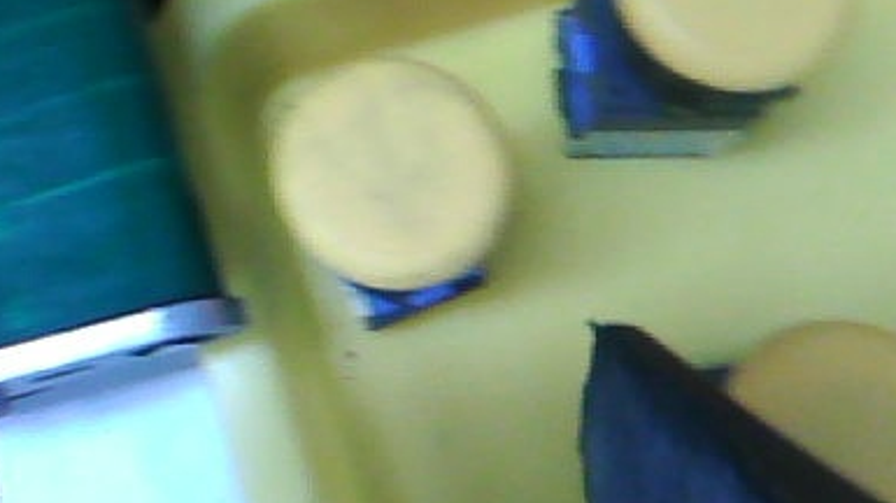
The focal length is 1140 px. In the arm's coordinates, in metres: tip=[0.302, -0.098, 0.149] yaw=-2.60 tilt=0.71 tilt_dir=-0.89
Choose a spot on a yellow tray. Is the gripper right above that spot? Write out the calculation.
Yellow tray: at (408, 452)
Going straight down, the gripper lands at: (370, 470)
Error right in the image ≈ 0.008 m
Error up in the image ≈ 0.003 m
Image right, in the arm's axes = (cos(yaw), sin(yaw)) = (cos(-2.60), sin(-2.60)) = (-0.857, -0.516)
Image up, in the arm's axes = (-sin(yaw), cos(yaw)) = (0.516, -0.857)
Move = error right · image right + error up · image up = 0.008 · (-0.857, -0.516) + 0.003 · (0.516, -0.857) = (-0.005, -0.007) m
Goal = tip + move = (0.302, -0.098) + (-0.005, -0.007) = (0.297, -0.105) m
Length of the move = √((-0.005)² + (-0.007)²) = 0.009 m
Lined up (within 0.02 m)? 0.009 < 0.02, so yes
